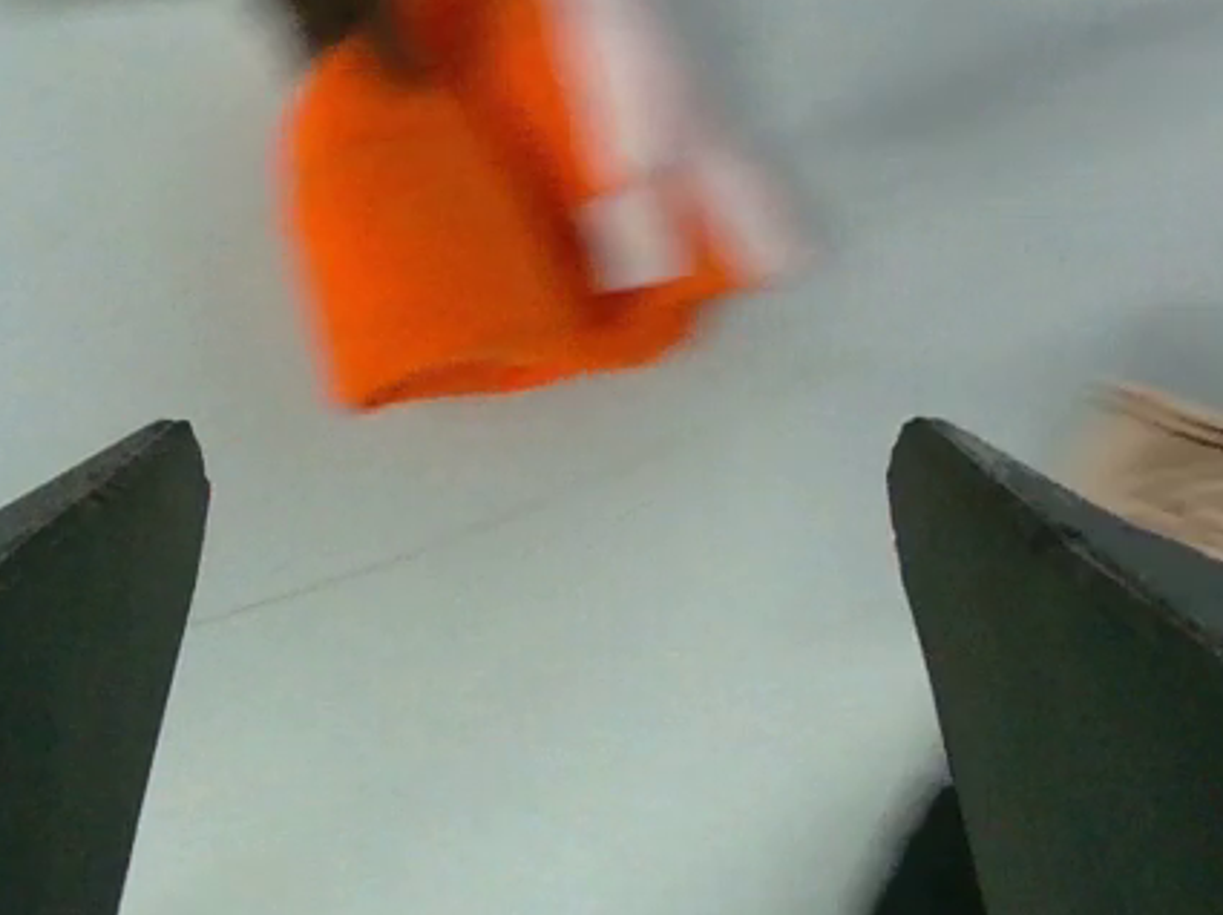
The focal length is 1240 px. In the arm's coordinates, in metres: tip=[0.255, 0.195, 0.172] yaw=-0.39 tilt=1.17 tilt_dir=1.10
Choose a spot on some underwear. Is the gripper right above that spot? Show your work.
Underwear: at (536, 214)
Going straight down, the gripper lands at: (429, 550)
Error right in the picture: about 0.021 m
Error up in the picture: about 0.078 m
Picture right, in the arm's axes = (cos(yaw), sin(yaw)) = (cos(-0.39), sin(-0.39)) = (0.925, -0.380)
Picture up, in the arm's axes = (-sin(yaw), cos(yaw)) = (0.380, 0.925)
Move = error right * picture right + error up * picture up = 0.021 * (0.925, -0.380) + 0.078 * (0.380, 0.925) = (0.049, 0.064) m
Target = tip + move = (0.255, 0.195) + (0.049, 0.064) = (0.304, 0.259) m
Length of the move = sqrt(0.049^2 + 0.064^2) = 0.081 m
Lined up (within 0.02 m)? 0.081 >= 0.02, so no
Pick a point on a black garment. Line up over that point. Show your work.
Black garment: at (910, 910)
Going straight down, the gripper lands at: (429, 550)
Error right in the picture: about 0.106 m
Error up in the picture: about -0.079 m
Picture right, in the arm's axes = (cos(yaw), sin(yaw)) = (cos(-0.39), sin(-0.39)) = (0.925, -0.380)
Picture up, in the arm's axes = (-sin(yaw), cos(yaw)) = (0.380, 0.925)
Move = error right * picture right + error up * picture up = 0.106 * (0.925, -0.380) + (-0.079) * (0.380, 0.925) = (0.068, -0.113) m
Target = tip + move = (0.255, 0.195) + (0.068, -0.113) = (0.323, 0.082) m
Length of the move = sqrt(0.068^2 + (-0.113)^2) = 0.132 m
Lined up to begin with (within 0.02 m)? 0.132 >= 0.02, so no
